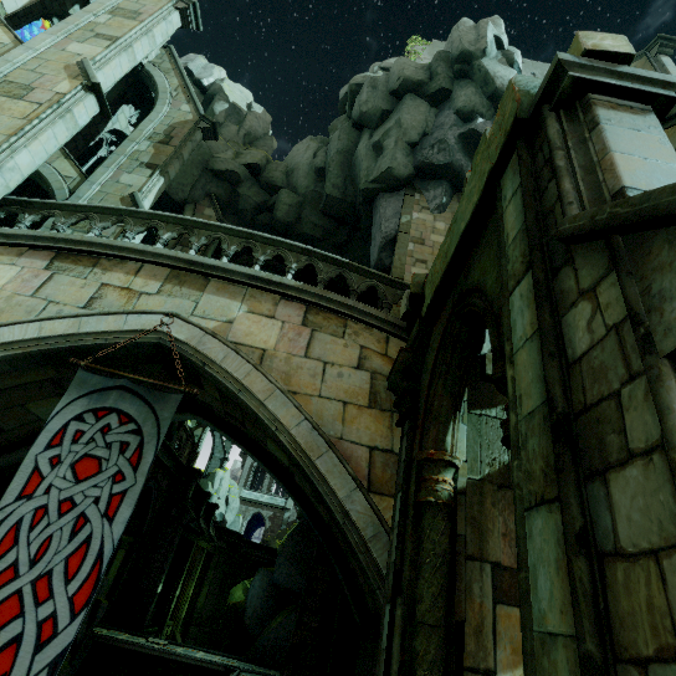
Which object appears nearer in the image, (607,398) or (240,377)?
(607,398)

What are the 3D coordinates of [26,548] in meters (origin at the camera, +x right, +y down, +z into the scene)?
(-3.78, 2.54, 5.04)

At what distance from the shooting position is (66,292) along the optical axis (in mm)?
7159

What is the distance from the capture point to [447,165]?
16.2 m

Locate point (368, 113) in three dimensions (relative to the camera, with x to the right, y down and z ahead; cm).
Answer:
(154, -1139, 1958)

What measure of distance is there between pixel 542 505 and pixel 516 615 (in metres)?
3.49

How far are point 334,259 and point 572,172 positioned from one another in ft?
20.0

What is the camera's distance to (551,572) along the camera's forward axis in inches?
69.6

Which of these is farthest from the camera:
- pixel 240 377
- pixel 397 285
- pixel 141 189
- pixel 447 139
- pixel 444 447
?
pixel 447 139

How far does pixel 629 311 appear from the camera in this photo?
1617 mm

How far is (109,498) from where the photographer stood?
17.8ft

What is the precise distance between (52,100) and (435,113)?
50.0ft

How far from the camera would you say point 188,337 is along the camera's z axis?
22.2 feet

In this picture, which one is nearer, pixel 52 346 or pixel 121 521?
pixel 121 521

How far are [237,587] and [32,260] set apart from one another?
4140cm

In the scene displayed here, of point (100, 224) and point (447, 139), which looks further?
point (447, 139)

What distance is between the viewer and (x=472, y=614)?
4425 millimetres

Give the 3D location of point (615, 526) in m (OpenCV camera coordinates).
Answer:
(1.05, 0.70, 1.51)

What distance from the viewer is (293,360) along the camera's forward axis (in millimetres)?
6870

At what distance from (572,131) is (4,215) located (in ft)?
33.9

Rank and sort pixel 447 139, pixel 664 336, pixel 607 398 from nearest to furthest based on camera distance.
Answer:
pixel 664 336 < pixel 607 398 < pixel 447 139

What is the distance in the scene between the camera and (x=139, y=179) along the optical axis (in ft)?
47.3

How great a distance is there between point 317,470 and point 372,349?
2.31m
